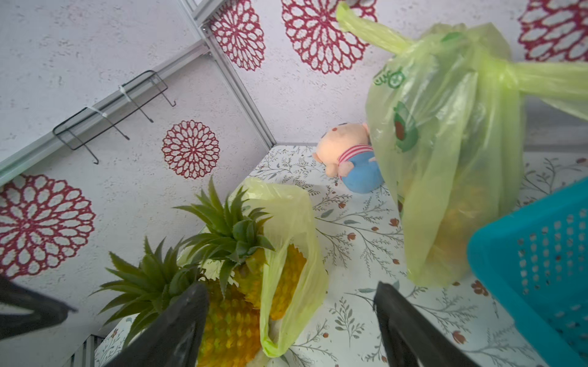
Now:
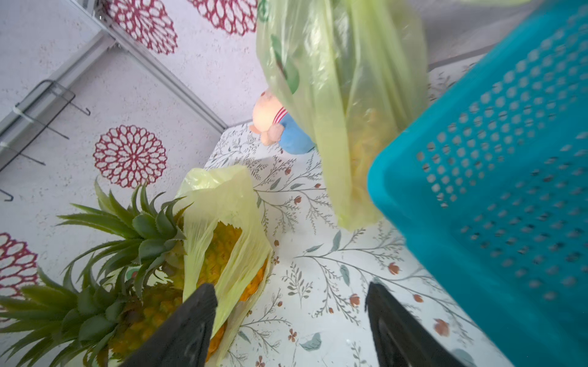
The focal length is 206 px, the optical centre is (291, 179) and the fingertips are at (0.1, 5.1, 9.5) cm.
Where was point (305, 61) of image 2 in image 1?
[431, 132]
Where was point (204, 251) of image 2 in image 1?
[282, 266]
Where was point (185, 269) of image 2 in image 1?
[263, 278]
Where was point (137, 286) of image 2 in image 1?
[222, 280]
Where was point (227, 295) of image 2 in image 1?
[298, 318]
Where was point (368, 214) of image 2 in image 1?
[437, 275]
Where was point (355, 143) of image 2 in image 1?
[451, 210]
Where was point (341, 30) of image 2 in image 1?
[476, 119]
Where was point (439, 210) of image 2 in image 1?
[523, 294]
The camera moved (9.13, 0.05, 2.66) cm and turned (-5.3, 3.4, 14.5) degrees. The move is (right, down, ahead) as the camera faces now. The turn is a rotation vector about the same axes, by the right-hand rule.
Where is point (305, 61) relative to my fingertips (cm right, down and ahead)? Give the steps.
Match in image 1: (431, 132)
Lens distortion: small
Corrected for the turn = (431, 132) rotated by (5.3, -3.4, -14.5) degrees = (400, 81)
Parallax in x = 400 - 305 = 95 px
Pixels from centre = 400 - 291 = 109 px
Depth = (focal length · move right - pixels from centre · move ahead) / parallax = (206 · 9.13 - 109 · 2.66) / 95 = (1880.78 - 289.94) / 95 = 1590.84 / 95 = 16.7 cm
Right of the camera ≈ 1.1 cm
Down from the camera ≈ -9.0 cm
From the fingertips = (right, down, depth) - fingertips = (1.1, -9.0, 16.7) - (0.1, 5.1, 9.5) = (1.0, -14.1, 7.2) cm
Between the fingers? no
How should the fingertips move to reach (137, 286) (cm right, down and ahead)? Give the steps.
Match in image 1: (222, 280)
Lens distortion: small
Corrected for the turn = (222, 280) rotated by (5.3, -3.4, -14.5) degrees = (236, 274)
Parallax in x = 236 - 137 = 99 px
Pixels from centre = 236 - 291 = -55 px
Depth = (focal length · move right - pixels from centre · move ahead) / parallax = (206 · 9.13 - (-55) · 2.66) / 99 = (1880.78 - (-146.3)) / 99 = 2027.08 / 99 = 20.5 cm
Right of the camera ≈ -15.4 cm
Down from the camera ≈ 9.9 cm
From the fingertips = (right, down, depth) - fingertips = (-15.4, 9.9, 20.5) - (0.1, 5.1, 9.5) = (-15.5, 4.8, 11.0) cm
Between the fingers? no
